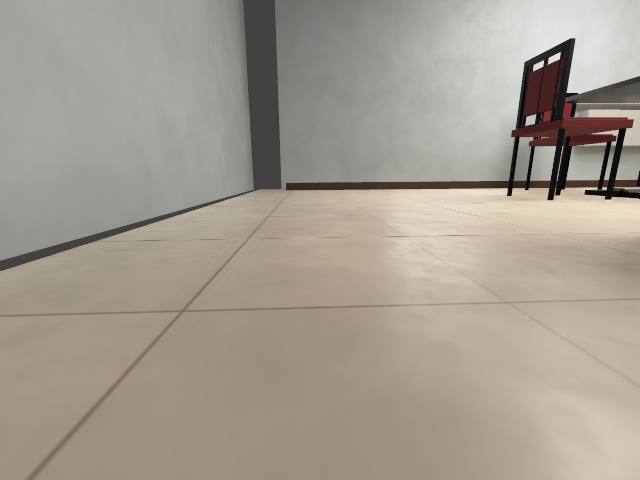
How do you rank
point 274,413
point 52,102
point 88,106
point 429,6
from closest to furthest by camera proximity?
point 274,413 < point 52,102 < point 88,106 < point 429,6

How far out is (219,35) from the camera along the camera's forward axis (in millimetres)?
2275

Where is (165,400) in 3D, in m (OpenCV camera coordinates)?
(-0.125, 0.130, 0.235)

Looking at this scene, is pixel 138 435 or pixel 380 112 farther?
pixel 380 112

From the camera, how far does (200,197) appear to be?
1812mm

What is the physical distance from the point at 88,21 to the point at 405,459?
132.9cm

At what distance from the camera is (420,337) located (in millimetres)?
323

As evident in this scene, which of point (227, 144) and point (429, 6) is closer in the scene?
point (227, 144)

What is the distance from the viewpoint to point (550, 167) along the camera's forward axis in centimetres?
346.6

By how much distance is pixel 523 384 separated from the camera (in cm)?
25.0

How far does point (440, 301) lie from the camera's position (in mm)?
414

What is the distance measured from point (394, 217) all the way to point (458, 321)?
2.928 feet

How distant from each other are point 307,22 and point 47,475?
3727mm

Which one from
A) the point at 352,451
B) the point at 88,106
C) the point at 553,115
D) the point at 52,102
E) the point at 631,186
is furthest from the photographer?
the point at 631,186

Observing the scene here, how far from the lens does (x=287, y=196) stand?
8.001ft

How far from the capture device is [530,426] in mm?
209

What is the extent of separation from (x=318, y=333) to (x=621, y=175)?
4948 millimetres

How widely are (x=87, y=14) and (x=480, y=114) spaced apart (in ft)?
11.733

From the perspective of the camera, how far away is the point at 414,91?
10.540ft

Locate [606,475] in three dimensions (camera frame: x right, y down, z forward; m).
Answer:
(0.173, 0.142, 0.175)

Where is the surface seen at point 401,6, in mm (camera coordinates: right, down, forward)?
(851, -2438, 3025)

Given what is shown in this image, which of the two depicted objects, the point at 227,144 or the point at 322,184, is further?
the point at 322,184

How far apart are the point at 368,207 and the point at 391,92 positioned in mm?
2235
